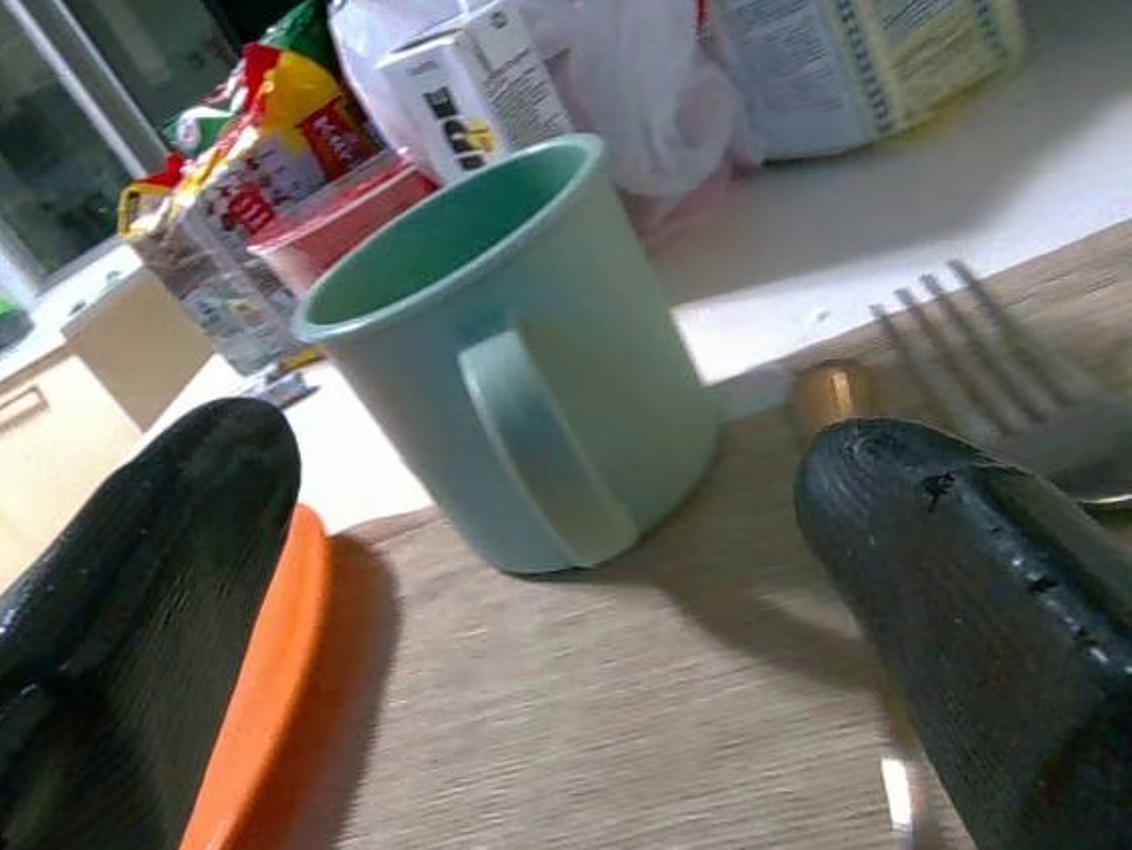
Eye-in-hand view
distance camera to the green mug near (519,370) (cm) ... 14.5
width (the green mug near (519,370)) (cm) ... 7.3
